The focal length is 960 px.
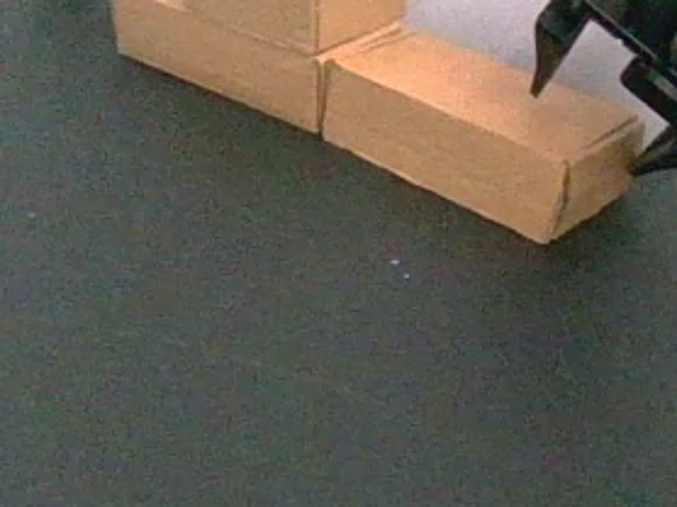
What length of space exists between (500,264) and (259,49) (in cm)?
23.1

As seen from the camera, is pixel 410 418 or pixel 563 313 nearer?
pixel 410 418

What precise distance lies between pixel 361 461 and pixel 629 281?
213 millimetres

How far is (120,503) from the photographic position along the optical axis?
0.376 meters

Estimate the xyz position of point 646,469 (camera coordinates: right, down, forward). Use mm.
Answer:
(135, 94, 400)

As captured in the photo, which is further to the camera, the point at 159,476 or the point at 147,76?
the point at 147,76

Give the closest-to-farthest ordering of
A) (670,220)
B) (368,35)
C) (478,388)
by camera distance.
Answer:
1. (478,388)
2. (670,220)
3. (368,35)

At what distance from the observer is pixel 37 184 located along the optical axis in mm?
578

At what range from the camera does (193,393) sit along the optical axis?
431mm

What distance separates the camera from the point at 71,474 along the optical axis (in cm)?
38.8

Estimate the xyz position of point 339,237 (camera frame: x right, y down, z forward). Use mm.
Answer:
(2, -8, 548)

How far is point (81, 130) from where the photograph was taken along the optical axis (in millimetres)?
638

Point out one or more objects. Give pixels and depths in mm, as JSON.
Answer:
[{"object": "paper box", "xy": [483, 135], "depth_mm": 564}]

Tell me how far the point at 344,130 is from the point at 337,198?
6.9cm

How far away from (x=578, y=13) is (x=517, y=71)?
0.136 m

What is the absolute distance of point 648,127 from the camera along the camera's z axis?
66.8cm

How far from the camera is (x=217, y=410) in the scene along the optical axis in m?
0.423

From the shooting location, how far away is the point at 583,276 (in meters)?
0.529
